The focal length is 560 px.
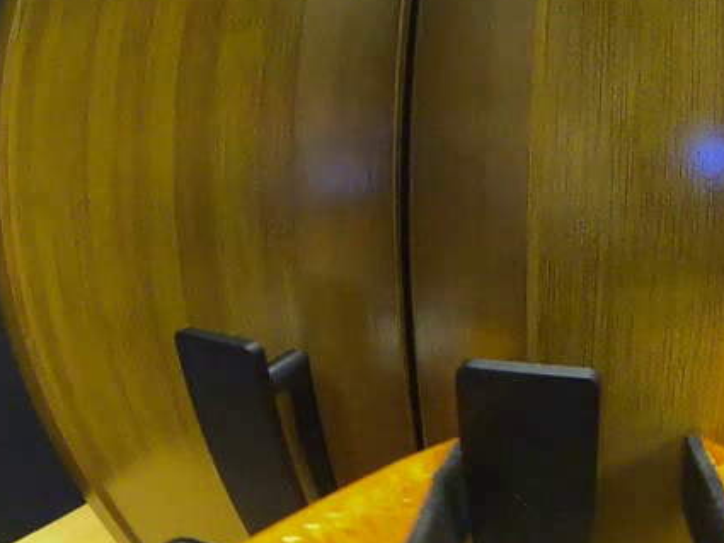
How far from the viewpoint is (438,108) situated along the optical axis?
5.24 inches

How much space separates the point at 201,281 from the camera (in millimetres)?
192

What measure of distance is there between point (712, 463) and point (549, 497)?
0.043 meters

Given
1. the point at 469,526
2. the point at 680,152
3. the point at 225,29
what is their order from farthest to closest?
the point at 225,29
the point at 469,526
the point at 680,152

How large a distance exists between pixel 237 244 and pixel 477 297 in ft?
0.271

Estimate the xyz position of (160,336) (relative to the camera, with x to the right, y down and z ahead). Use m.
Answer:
(-0.085, 0.030, 0.213)

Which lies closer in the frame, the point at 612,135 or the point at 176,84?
the point at 612,135

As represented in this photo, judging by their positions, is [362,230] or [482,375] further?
[362,230]

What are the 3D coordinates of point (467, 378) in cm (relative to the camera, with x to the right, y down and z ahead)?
(2.3, 2.8, 12.2)

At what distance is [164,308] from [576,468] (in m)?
0.161

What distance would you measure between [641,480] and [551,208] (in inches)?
3.77

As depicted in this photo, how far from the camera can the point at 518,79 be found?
12.1 cm

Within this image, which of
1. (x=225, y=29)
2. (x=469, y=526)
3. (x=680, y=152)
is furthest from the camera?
(x=225, y=29)

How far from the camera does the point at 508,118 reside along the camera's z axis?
0.125 meters

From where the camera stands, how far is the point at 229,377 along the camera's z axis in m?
0.145

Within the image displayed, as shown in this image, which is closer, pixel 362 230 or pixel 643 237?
pixel 643 237

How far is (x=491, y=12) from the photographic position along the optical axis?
0.120m

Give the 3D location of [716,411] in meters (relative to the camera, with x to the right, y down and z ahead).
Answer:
(0.090, 0.046, 0.119)

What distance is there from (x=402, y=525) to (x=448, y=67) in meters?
0.123

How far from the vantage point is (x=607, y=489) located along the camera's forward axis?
0.141m

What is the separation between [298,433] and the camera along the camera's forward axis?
0.174 meters

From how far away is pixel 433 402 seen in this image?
158 millimetres
